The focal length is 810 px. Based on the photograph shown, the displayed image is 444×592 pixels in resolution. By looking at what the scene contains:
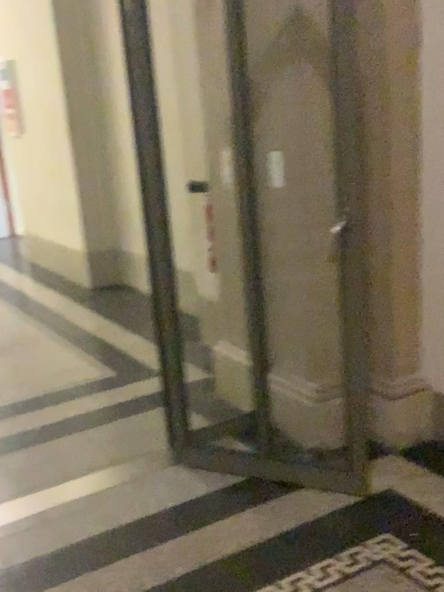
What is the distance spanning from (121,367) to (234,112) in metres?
1.73

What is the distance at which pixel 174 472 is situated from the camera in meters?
3.27

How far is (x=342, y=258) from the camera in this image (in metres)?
3.00

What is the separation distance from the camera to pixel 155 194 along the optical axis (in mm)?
3024

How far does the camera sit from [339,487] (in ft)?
9.99

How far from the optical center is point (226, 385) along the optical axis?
3.80 m

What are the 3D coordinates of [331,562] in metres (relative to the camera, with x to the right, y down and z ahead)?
(0.35, 0.85, 2.58)

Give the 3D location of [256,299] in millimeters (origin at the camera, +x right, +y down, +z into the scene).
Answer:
(153, 16, 3586)

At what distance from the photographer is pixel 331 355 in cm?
327

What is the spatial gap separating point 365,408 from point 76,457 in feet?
4.10

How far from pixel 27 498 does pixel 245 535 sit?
0.92m

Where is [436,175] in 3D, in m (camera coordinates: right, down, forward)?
(0.81, -0.46, 3.08)

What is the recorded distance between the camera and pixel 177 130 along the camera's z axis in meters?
4.72

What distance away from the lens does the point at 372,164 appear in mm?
3090

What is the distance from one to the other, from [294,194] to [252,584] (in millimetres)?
1507

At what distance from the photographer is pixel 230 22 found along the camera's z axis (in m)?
3.16
